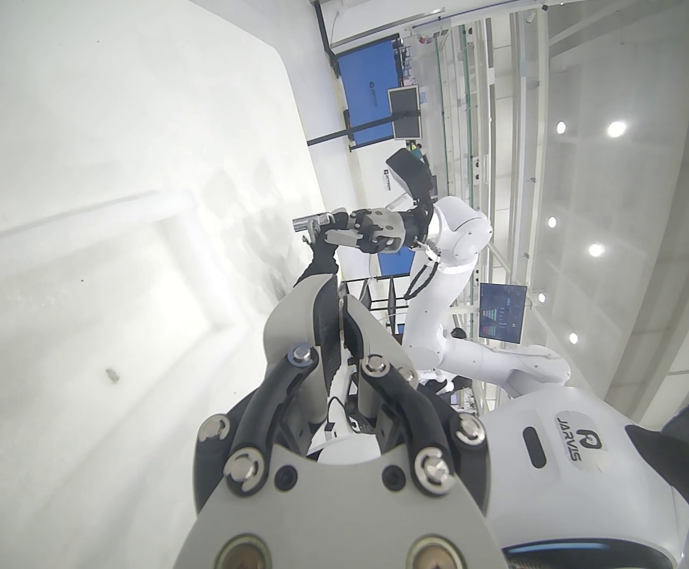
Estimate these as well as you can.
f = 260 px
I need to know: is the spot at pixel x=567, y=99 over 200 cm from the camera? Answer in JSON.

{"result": true}

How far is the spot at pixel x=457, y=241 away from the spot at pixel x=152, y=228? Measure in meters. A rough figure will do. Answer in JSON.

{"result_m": 0.42}

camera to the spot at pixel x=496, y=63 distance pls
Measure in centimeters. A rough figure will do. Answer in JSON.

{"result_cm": 374}

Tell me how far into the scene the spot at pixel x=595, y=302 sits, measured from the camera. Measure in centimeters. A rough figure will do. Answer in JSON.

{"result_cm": 350}

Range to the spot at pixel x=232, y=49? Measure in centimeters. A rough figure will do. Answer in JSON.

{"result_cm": 39}

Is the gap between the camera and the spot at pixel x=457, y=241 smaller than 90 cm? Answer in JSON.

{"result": true}

